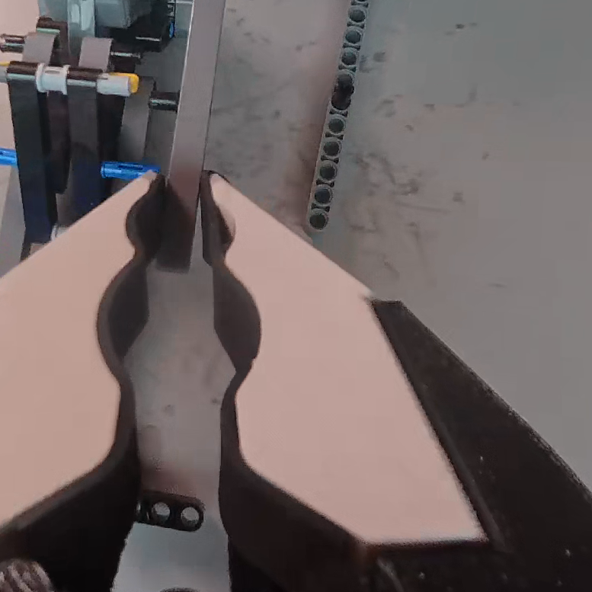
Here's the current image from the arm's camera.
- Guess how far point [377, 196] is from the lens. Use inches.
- The camera is 7.9 inches from point [377, 196].
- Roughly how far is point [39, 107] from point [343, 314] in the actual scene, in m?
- Around 0.103 metres.
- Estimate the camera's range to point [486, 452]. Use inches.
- Close to 3.1 inches.
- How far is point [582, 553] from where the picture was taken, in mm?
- It's roughly 71 millimetres from the lens.
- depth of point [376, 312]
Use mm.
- 99 millimetres or so.
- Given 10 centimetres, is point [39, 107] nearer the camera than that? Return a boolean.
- false
